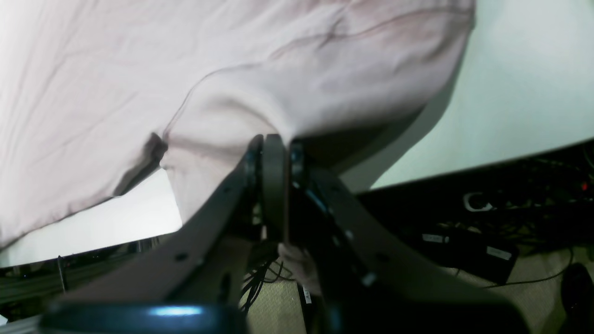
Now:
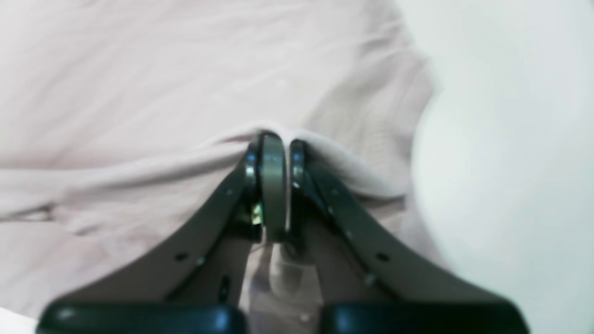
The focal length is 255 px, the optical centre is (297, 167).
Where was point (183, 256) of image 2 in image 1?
on the gripper
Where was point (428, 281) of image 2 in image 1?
on the gripper
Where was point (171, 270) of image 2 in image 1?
on the gripper
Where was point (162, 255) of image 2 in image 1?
on the gripper
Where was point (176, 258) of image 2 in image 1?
on the gripper
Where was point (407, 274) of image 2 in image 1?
on the gripper
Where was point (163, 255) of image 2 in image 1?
on the gripper
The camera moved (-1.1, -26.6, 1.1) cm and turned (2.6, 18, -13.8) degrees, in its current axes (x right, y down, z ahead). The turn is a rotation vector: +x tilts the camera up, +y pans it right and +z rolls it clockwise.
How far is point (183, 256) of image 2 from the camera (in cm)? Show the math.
In image 1: it moves with the camera, so can't triangulate
Estimated depth ≈ 5.9 cm
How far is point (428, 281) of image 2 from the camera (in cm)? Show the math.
In image 1: it moves with the camera, so can't triangulate
Estimated depth ≈ 5.2 cm
